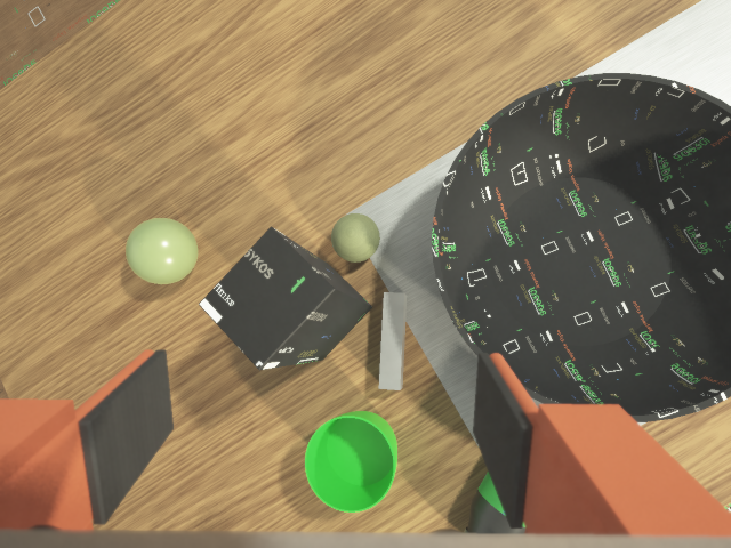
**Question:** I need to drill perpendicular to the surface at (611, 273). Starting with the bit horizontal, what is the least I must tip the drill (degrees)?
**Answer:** About 90 deg.

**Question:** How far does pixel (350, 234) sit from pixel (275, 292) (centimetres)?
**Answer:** About 11.4 cm.

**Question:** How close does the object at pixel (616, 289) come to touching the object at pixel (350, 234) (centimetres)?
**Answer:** About 5.3 cm.

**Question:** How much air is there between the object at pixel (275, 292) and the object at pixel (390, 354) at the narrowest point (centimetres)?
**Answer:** About 1.1 cm.

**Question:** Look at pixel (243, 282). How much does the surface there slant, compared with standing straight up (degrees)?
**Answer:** About 90 deg.

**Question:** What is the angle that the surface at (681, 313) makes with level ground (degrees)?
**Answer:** About 38 deg.

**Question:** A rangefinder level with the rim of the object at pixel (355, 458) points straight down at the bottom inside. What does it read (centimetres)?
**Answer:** About 4.6 cm.

